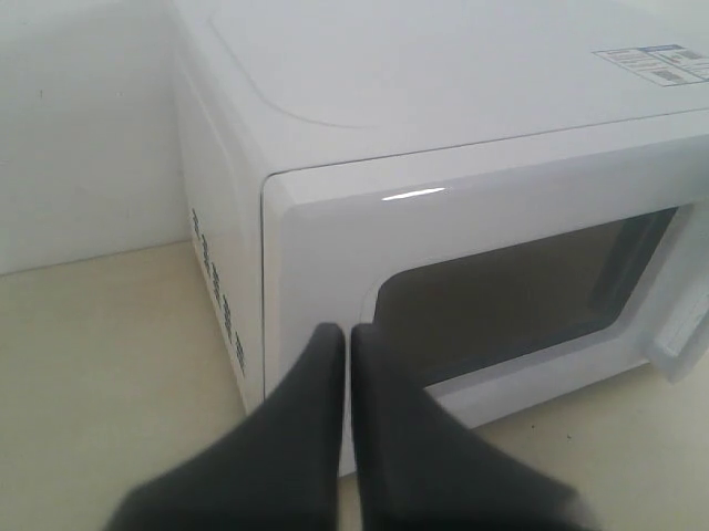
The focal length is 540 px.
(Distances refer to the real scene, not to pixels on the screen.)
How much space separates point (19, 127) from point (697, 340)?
589 millimetres

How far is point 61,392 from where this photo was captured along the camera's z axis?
0.462 metres

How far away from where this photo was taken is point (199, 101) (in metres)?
0.372

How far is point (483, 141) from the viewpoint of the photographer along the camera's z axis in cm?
27.2

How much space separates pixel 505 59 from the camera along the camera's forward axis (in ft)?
1.188

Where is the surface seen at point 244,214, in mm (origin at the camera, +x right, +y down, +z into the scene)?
(-59, -15, 297)

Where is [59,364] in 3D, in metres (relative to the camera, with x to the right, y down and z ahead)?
(-0.258, 0.109, 0.486)

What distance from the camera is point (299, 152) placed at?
25.3 centimetres

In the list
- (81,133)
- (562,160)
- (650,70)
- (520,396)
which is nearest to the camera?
(562,160)

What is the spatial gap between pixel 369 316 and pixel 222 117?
140 mm

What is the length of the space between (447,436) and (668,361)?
447mm

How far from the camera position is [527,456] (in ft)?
1.438

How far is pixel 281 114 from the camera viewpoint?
0.281 meters

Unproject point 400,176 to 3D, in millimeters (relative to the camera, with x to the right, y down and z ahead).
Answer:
(21, -29, 243)

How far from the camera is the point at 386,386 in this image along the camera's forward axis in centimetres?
8.5

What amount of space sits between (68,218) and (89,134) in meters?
0.097

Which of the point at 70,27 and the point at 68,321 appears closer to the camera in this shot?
the point at 70,27

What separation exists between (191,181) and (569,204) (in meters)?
0.338

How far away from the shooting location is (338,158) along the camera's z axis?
250mm

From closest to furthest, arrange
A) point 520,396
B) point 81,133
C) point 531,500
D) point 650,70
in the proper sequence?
point 531,500, point 650,70, point 520,396, point 81,133

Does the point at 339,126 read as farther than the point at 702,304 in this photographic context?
No

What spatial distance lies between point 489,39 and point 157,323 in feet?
1.279
